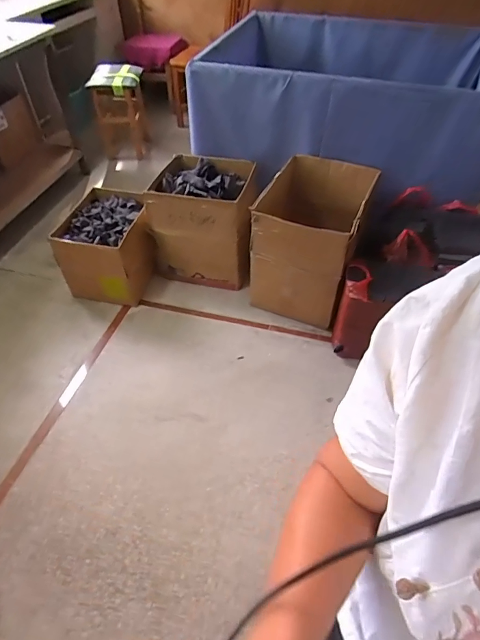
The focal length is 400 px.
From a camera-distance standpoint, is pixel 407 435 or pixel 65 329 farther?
pixel 65 329

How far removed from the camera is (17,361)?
1596 mm

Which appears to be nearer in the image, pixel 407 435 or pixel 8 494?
pixel 407 435

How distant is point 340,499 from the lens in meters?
0.364

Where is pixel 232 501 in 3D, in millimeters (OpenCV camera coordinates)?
(-25, 567, 1246)

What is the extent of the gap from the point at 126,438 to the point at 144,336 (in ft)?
1.426

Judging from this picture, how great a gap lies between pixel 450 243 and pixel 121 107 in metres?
2.053

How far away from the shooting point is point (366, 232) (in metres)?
1.628

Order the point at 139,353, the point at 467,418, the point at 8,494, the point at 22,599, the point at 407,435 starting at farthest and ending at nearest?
the point at 139,353, the point at 8,494, the point at 22,599, the point at 407,435, the point at 467,418

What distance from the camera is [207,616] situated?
40.99 inches

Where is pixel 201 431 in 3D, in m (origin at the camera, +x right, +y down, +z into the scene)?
(-0.135, 0.389, 1.396)

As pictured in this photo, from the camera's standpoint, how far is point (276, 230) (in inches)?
56.28

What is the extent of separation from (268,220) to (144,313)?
0.708 m

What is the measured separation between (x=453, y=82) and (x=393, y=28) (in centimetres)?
60.7

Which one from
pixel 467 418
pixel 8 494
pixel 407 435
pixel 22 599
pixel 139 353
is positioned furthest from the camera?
pixel 139 353

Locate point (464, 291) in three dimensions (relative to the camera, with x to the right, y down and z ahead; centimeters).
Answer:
(12.8, -1.6, 22.8)

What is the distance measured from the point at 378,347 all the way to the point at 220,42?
72.82 inches

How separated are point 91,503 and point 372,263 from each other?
48.67 inches

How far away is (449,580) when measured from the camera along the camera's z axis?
0.244m

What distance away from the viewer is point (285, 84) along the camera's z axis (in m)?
1.606

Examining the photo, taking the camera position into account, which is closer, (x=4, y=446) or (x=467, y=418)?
(x=467, y=418)

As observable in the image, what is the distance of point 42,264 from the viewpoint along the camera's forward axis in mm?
1937

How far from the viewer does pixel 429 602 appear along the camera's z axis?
253 millimetres
